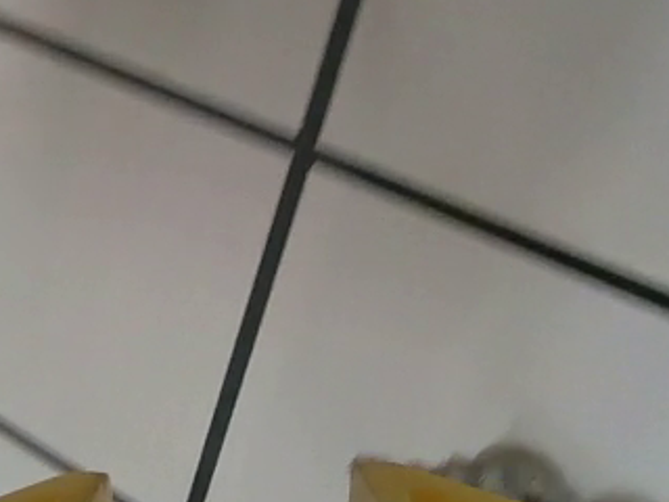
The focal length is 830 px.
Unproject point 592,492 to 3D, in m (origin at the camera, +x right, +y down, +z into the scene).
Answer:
(0.043, 0.041, 0.151)

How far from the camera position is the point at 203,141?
6.06 inches

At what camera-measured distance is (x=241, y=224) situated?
0.157 meters

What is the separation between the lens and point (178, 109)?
0.504 feet

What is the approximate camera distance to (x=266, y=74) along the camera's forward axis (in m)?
0.145

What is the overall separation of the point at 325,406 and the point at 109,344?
0.050 meters

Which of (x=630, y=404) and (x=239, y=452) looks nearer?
(x=630, y=404)

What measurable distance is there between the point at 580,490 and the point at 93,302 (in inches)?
4.02

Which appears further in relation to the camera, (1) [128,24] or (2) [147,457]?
(2) [147,457]

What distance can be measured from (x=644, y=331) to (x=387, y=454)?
5.2cm

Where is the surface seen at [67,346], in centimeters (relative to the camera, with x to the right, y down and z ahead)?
(-6.1, 2.2, 18.3)

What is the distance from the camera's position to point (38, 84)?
0.163 m

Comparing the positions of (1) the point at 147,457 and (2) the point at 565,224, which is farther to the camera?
(1) the point at 147,457

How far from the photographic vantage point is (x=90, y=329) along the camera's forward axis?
179 mm

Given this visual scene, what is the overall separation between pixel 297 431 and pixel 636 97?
8.8 centimetres

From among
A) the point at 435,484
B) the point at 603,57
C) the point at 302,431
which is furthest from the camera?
the point at 302,431

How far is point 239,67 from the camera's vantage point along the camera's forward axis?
5.77 inches

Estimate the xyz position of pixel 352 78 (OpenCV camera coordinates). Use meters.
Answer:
(0.003, -0.029, 0.140)

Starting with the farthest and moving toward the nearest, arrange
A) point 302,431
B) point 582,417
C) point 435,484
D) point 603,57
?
point 302,431 → point 582,417 → point 603,57 → point 435,484

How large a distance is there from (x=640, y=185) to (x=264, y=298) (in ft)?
0.226

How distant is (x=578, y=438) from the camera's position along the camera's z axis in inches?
5.83

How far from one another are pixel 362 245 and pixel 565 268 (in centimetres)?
3.4

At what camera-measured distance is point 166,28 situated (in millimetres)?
149
